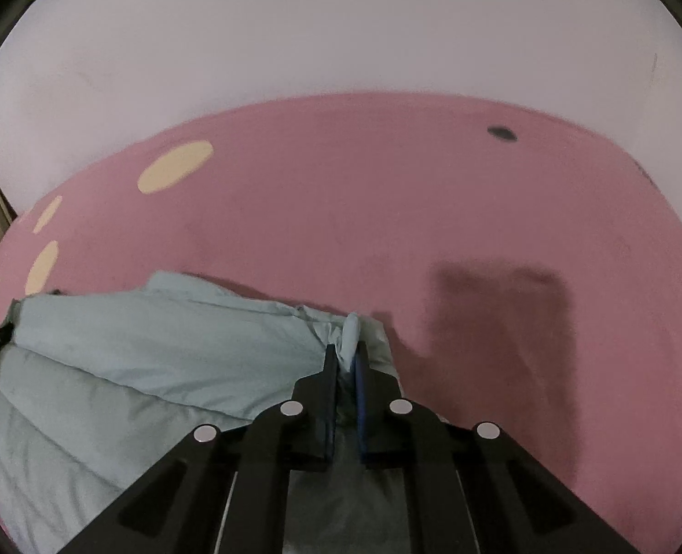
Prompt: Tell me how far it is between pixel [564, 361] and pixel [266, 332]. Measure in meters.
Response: ~0.157 meters

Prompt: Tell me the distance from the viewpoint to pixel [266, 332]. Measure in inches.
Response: Somewhere near 4.9 inches.

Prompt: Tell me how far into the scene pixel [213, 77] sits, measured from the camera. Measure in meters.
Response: The camera is 0.302 meters from pixel [213, 77].

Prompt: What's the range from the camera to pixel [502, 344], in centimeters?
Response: 12.2 centimeters from the camera.

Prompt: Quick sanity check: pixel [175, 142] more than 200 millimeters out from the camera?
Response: Yes.

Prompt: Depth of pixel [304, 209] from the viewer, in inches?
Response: That's 7.3 inches.

